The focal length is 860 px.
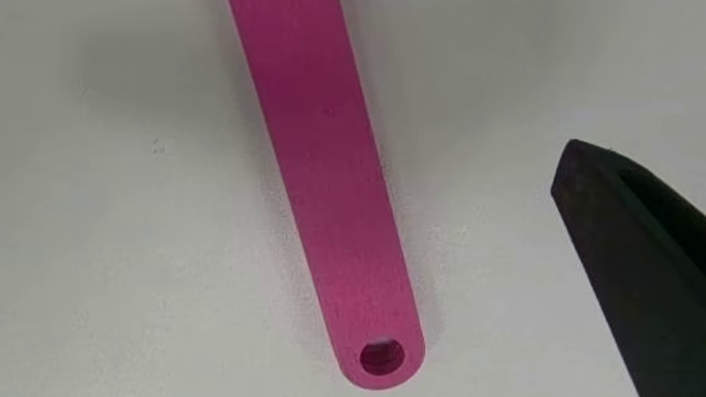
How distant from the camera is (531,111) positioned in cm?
17.2

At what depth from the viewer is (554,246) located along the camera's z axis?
185mm

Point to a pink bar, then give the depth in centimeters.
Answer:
(300, 69), 15.2 centimeters

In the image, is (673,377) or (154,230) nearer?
(673,377)

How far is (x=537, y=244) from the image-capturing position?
0.602 feet

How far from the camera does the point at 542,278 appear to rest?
187 millimetres

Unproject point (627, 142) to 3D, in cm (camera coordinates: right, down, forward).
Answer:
(5.1, -1.1, 17.8)

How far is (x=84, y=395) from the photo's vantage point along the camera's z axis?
0.177m

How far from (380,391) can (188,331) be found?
4.5 centimetres

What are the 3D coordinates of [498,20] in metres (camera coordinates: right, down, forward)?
(0.025, -0.032, 0.163)

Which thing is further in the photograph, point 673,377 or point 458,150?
point 458,150

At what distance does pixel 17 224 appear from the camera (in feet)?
0.519

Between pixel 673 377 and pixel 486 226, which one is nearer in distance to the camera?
pixel 673 377

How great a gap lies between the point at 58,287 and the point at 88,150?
3.1cm

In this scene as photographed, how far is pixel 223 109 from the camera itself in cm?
15.8

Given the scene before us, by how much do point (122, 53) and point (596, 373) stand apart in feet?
0.404

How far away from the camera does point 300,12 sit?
5.83 inches
